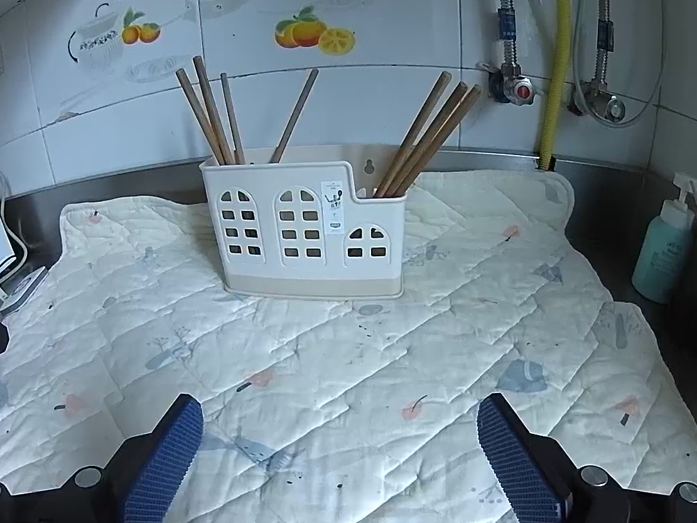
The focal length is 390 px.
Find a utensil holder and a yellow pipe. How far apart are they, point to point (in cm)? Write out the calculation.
Utensil holder: pixel (298, 228), depth ≈ 35.8 cm
Yellow pipe: pixel (556, 78), depth ≈ 38.1 cm
Offset across the image ≈ 38.4 cm
Depth offset = 38.1 − 35.8 = 2.3 cm
Distance = √(offset across the image² + depth offset²) = √(38.4² + 2.3²) = 38.5 cm
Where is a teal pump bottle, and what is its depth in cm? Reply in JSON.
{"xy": [660, 262], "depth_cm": 34.1}
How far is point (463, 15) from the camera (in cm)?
37.0
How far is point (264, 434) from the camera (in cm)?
26.2
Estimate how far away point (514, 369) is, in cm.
29.5
